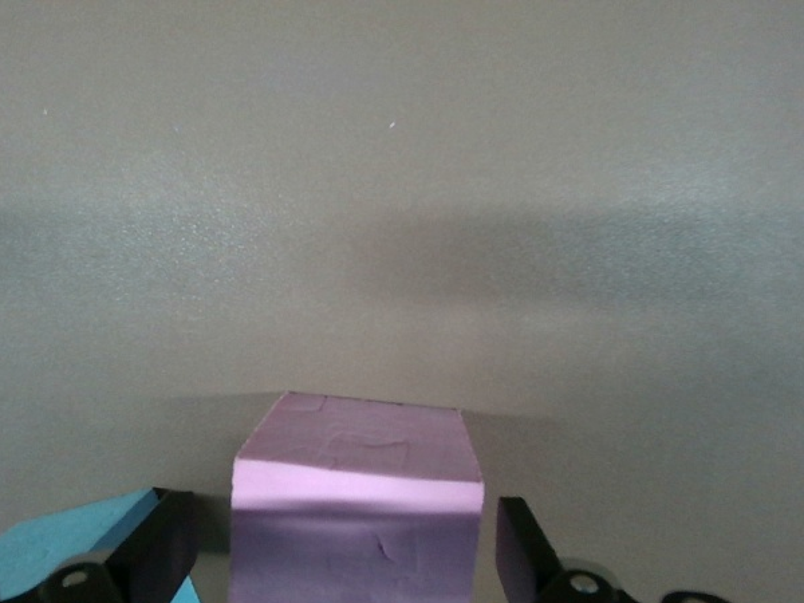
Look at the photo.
Operator: Would you say the blue cube at pixel (67, 542) is left or right of the gripper?
A) left B) right
Robot: A
Operator: Current distance from fingertips to the pale pink cube at pixel (355, 531)?
A) 3.4 cm B) 1.0 cm C) 1.9 cm
Robot: A
